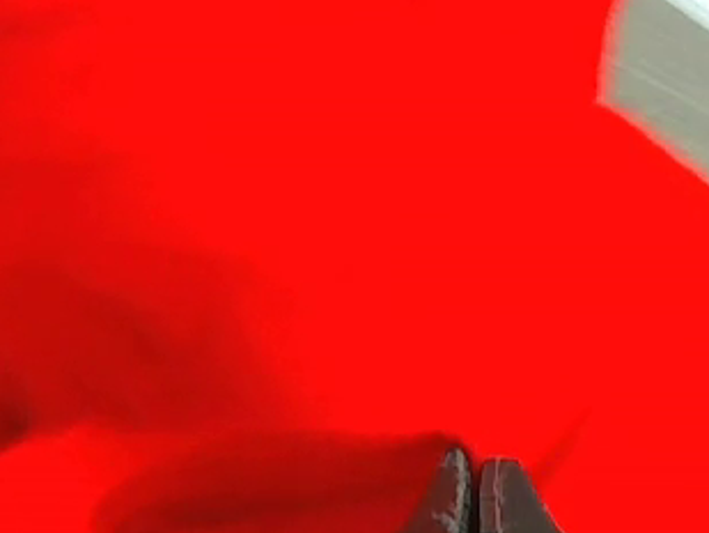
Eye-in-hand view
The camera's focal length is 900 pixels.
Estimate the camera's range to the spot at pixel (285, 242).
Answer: Looks like 33.5 centimetres.
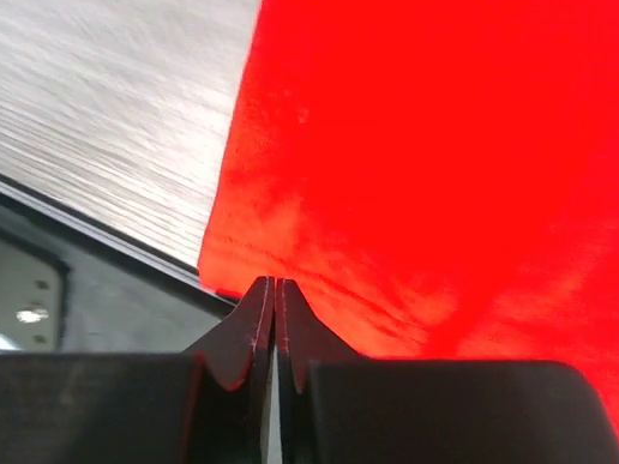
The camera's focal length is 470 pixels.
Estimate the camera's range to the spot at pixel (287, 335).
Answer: Looks like 9.4 centimetres.
